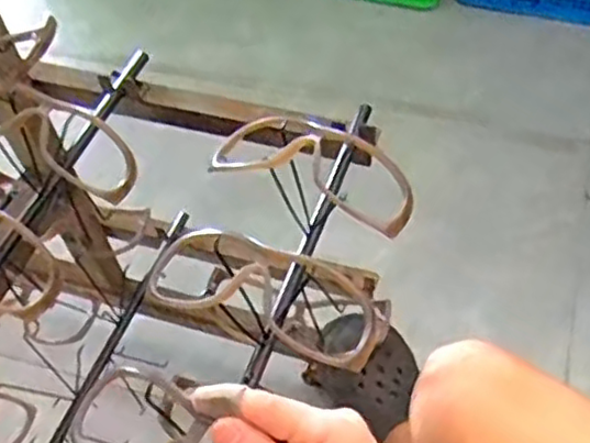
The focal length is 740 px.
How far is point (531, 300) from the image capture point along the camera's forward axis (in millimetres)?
1138

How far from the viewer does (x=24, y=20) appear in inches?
73.16

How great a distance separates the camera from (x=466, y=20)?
5.374ft

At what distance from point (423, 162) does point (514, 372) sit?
86.4cm

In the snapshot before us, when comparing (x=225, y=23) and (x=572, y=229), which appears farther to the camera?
(x=225, y=23)

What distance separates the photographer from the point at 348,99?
1406mm

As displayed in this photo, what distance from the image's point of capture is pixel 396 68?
4.750 ft

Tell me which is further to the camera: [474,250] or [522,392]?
[474,250]

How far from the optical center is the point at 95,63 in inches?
64.48

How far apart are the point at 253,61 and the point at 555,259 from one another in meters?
0.688

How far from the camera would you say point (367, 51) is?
57.92 inches

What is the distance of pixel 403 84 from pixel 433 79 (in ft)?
0.230

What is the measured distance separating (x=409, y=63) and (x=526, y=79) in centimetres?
23.0

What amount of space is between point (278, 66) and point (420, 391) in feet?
3.485

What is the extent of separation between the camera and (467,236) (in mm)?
1203

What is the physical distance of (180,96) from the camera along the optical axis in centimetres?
68.7

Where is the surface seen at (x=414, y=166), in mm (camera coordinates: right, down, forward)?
(205, -94, 1270)

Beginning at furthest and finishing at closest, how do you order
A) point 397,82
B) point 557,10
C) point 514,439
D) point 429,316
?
1. point 557,10
2. point 397,82
3. point 429,316
4. point 514,439

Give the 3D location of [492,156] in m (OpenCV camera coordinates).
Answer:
(0.349, -0.114, 1.311)

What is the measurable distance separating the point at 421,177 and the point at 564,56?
0.496 meters

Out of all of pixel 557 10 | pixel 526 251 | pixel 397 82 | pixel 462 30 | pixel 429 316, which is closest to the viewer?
pixel 429 316

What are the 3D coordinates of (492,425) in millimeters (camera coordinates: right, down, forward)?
(114, 118, 424)

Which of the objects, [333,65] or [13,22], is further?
[13,22]
